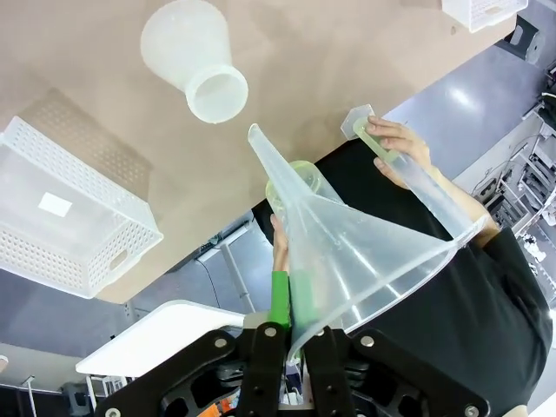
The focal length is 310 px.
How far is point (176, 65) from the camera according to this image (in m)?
0.24

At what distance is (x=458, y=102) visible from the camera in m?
2.13

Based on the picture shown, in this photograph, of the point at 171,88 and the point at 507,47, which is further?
the point at 507,47

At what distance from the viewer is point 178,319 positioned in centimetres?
86.5

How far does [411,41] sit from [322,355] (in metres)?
0.54

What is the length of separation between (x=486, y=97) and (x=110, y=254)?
2965mm

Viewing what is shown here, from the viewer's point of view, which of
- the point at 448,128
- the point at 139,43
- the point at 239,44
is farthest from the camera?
the point at 448,128

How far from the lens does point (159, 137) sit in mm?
411

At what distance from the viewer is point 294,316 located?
11.2 cm

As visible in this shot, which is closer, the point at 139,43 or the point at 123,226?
the point at 139,43

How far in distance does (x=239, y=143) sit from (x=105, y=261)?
310mm

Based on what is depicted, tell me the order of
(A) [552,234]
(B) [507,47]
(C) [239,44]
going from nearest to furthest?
(C) [239,44] < (B) [507,47] < (A) [552,234]

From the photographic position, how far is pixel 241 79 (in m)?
0.22

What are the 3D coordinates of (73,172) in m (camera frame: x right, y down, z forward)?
(-0.265, -0.053, 0.338)

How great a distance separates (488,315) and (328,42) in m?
0.50

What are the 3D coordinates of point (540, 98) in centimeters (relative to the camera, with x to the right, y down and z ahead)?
(321.4, -142.8, 273.3)

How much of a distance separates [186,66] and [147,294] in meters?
2.32

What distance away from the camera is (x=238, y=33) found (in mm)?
346

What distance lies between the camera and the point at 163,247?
0.59 metres

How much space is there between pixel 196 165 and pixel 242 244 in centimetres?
194.2

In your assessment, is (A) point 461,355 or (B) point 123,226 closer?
(A) point 461,355

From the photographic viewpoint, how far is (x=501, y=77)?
6.911 feet

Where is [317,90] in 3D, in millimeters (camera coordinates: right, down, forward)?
(57, -194, 466)
